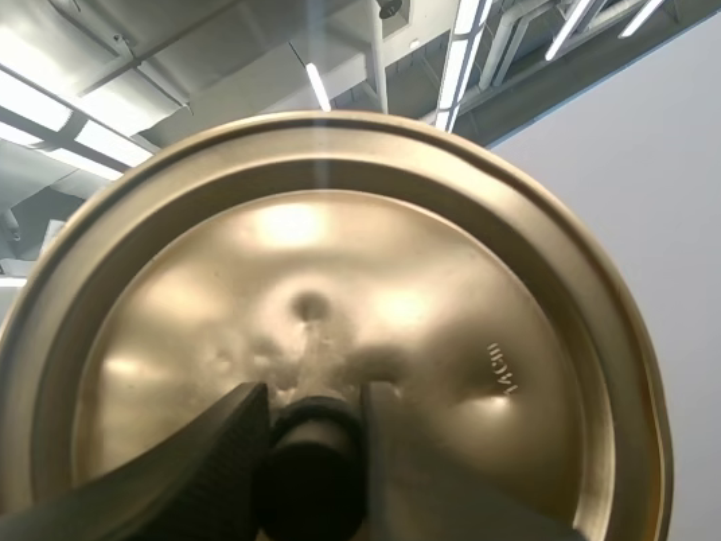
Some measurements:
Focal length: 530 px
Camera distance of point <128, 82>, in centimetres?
242.0 cm
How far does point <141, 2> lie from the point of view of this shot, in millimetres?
2099 mm
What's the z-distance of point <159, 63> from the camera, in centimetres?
240.7 cm
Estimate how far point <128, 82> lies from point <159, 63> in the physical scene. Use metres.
0.169 m
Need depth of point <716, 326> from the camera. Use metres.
0.427 m
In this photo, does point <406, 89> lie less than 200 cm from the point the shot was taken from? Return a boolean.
False
